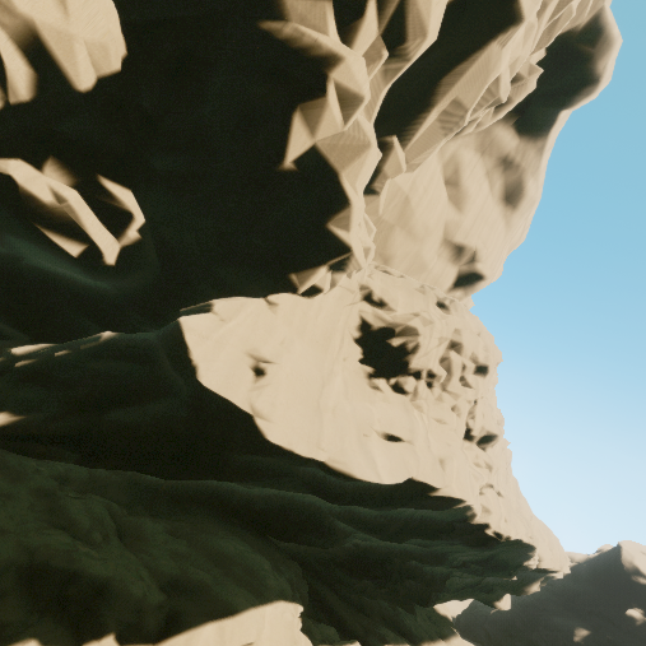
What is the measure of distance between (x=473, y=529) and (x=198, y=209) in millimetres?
14482

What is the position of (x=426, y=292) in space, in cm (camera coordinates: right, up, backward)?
(474, 137, -1849)

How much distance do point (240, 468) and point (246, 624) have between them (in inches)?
191

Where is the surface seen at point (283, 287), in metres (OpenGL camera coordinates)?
(-1.23, 1.11, -13.01)

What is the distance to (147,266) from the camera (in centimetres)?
1173

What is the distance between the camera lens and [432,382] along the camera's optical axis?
1449 centimetres

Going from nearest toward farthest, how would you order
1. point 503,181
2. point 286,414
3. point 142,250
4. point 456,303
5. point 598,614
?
point 286,414 < point 142,250 < point 456,303 < point 503,181 < point 598,614

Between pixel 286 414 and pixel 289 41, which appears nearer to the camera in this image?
pixel 286 414

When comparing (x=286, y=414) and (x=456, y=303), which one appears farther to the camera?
(x=456, y=303)

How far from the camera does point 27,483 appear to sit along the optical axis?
12.1 metres

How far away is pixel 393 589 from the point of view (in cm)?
2222

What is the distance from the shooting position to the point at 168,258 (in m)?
13.0

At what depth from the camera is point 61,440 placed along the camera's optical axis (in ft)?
26.2

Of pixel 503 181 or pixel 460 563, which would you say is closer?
pixel 460 563

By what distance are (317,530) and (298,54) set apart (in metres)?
17.0

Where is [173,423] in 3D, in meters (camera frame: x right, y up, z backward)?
(-2.88, -1.97, -7.98)

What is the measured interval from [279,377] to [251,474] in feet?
7.06

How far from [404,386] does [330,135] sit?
8.05 m

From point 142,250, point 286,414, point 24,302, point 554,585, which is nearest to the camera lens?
point 286,414

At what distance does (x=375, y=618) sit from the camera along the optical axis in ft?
78.1

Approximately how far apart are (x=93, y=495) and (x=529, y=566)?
19.4 m

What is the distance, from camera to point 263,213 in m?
11.8

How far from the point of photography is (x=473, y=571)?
19702mm
